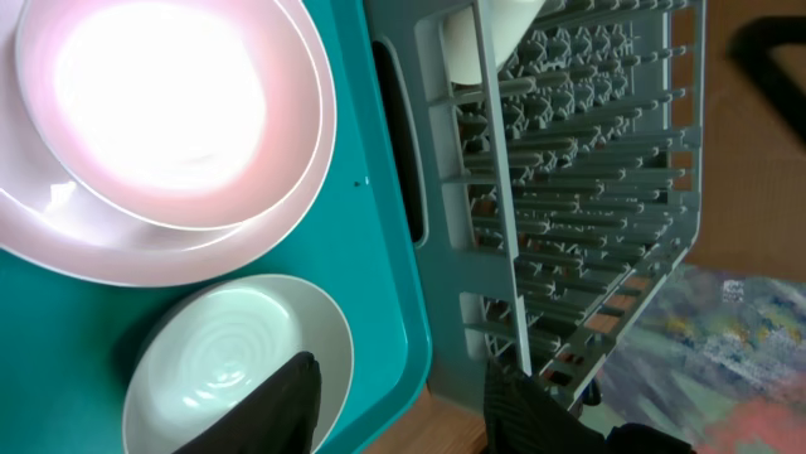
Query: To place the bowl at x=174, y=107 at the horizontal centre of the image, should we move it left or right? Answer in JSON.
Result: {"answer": "right"}
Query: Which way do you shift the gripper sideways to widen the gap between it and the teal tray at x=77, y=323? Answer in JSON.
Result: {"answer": "right"}
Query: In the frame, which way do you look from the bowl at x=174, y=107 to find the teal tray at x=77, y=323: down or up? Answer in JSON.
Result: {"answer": "down"}
